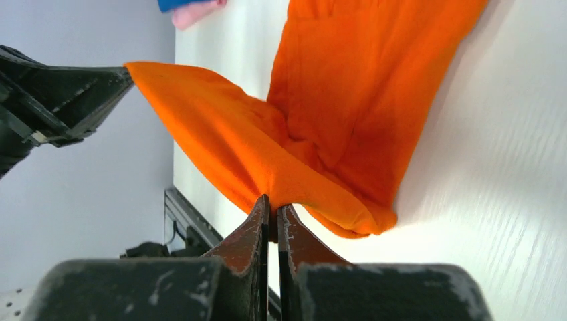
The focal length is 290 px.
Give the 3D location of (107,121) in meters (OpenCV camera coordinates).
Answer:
(-0.435, -0.102, 0.710)

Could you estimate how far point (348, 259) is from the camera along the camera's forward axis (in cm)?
29.3

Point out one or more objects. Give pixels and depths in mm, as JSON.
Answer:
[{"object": "shirt", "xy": [348, 101], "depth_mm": 270}]

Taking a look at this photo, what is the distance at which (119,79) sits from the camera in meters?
0.275

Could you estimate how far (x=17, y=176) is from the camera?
0.634 m

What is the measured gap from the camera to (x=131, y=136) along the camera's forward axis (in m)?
0.751

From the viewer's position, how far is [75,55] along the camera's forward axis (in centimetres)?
64.0

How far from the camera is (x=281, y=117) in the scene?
32.5cm

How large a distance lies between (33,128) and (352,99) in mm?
285

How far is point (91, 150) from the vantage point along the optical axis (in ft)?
2.315

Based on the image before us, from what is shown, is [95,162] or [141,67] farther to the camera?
[95,162]

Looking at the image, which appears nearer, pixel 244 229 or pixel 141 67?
pixel 244 229

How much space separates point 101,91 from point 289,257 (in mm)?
280

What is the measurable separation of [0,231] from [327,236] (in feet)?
2.499

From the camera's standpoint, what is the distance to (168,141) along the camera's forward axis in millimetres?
809

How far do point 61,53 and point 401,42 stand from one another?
0.720m

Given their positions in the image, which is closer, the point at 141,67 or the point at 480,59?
the point at 480,59

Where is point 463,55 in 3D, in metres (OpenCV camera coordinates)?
(0.125, -0.074, 0.198)
